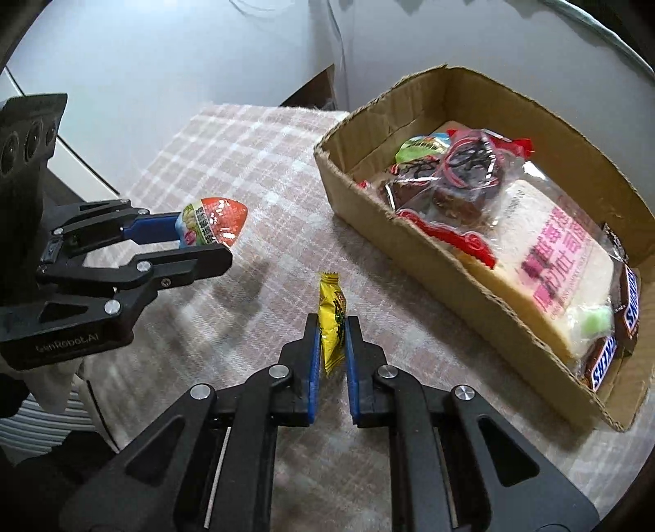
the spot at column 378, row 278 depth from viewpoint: 6.2 inches.
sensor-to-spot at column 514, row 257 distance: 4.2 inches.
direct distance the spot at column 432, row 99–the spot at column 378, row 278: 6.4 inches.
